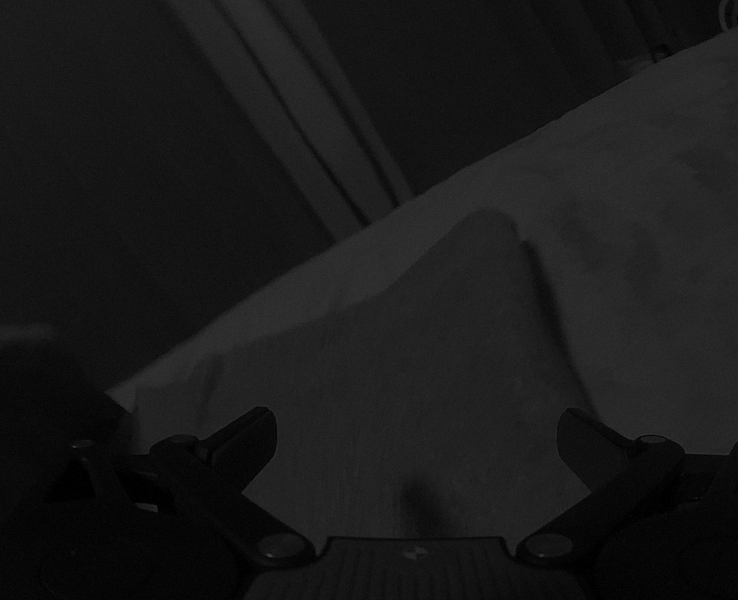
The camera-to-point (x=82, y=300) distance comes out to 134.7 cm.
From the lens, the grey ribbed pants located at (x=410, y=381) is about 24.3 cm away.
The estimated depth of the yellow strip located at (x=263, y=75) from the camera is 105.9 cm.
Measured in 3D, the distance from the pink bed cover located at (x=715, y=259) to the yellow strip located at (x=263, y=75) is 113.0 cm.
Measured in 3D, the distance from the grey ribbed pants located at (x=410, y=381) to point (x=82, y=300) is 150.5 cm.
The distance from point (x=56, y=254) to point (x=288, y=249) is 83.9 cm.
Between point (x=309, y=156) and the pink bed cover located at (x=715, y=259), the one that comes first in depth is the pink bed cover located at (x=715, y=259).
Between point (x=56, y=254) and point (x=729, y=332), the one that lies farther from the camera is point (x=56, y=254).
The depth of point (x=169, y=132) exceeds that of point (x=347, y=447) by 86.5 cm.
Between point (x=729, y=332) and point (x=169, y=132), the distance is 128.8 cm.
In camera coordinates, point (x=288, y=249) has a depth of 127.7 cm.
